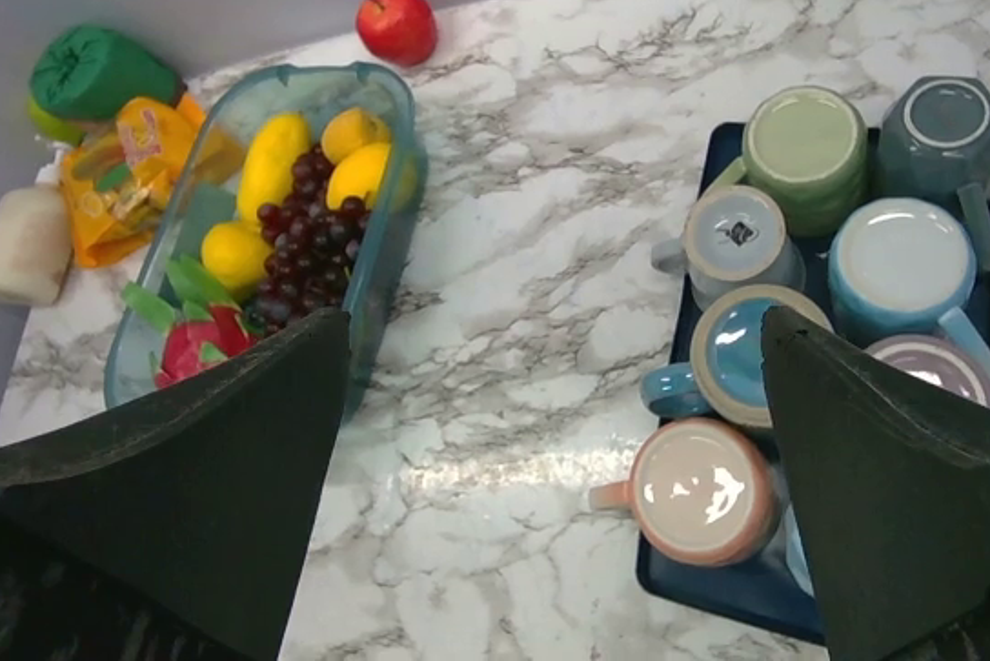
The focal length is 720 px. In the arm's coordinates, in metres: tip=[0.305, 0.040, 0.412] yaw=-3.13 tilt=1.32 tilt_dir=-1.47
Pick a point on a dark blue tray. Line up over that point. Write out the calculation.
Dark blue tray: at (756, 592)
Where the gripper would land: (751, 473)
Gap right in the picture ≈ -0.017 m
Gap up in the picture ≈ -0.066 m
Picture right, in the arm's axes = (cos(yaw), sin(yaw)) = (cos(-3.13), sin(-3.13)) = (-1.000, -0.012)
Picture up, in the arm's axes = (-sin(yaw), cos(yaw)) = (0.012, -1.000)
Move = gap right × picture right + gap up × picture up = -0.017 × (-1.000, -0.012) + (-0.066) × (0.012, -1.000) = (0.016, 0.066) m
New position = tip + move = (0.305, 0.040) + (0.016, 0.066) = (0.321, 0.106) m
Length of the move = √(0.016² + 0.066²) = 0.068 m
Lined up before moving (within 0.02 m)? 0.068 ≥ 0.02, so no
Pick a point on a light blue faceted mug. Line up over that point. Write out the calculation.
Light blue faceted mug: at (901, 264)
Where the gripper would land: (751, 473)
Gap right in the picture ≈ 0.102 m
Gap up in the picture ≈ 0.114 m
Picture right, in the arm's axes = (cos(yaw), sin(yaw)) = (cos(-3.13), sin(-3.13)) = (-1.000, -0.012)
Picture up, in the arm's axes = (-sin(yaw), cos(yaw)) = (0.012, -1.000)
Move = gap right × picture right + gap up × picture up = 0.102 × (-1.000, -0.012) + 0.114 × (0.012, -1.000) = (-0.101, -0.115) m
New position = tip + move = (0.305, 0.040) + (-0.101, -0.115) = (0.204, -0.075) m
Length of the move = √((-0.101)² + (-0.115)²) = 0.153 m
Lined up before moving (within 0.02 m)? 0.153 ≥ 0.02, so no
